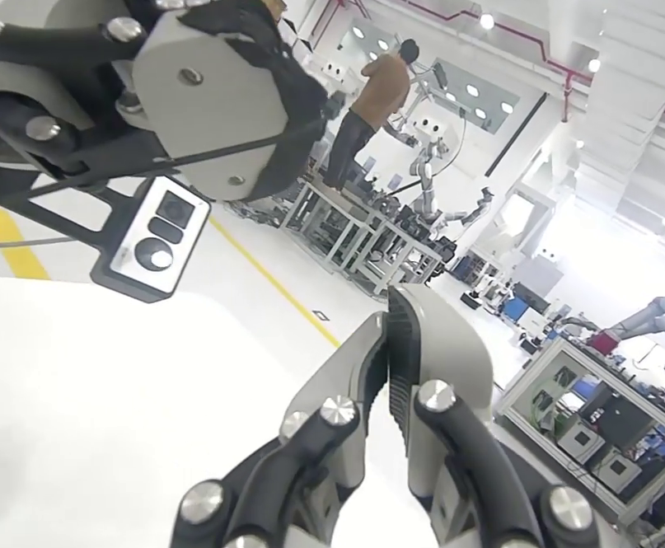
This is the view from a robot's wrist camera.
At what distance from the camera does pixel 75,92 appear? Round it. Don't use digits.
=> Twelve centimetres.
Answer this for the image: pixel 52,536 closer to the camera than pixel 156,512? (yes/no)
=> Yes.
For pixel 590,156 and pixel 312,245, which is farther from the camera?
=> Pixel 590,156.
